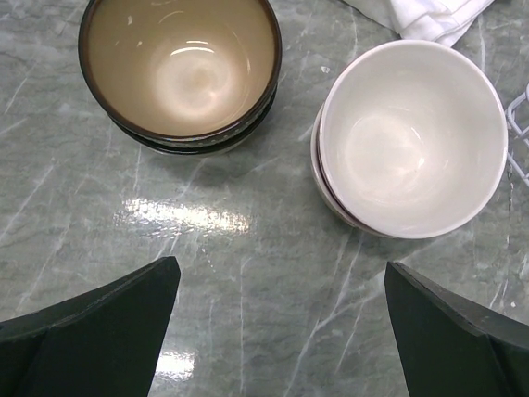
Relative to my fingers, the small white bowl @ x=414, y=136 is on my right.
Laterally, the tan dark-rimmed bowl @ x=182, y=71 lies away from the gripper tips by 75 millimeters left.
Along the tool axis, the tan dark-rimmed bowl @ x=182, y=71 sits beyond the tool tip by 158 millimeters.
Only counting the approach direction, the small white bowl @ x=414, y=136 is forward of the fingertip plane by 136 millimeters.
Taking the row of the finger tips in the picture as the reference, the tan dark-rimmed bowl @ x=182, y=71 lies above it.
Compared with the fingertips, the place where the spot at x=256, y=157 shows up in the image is higher.
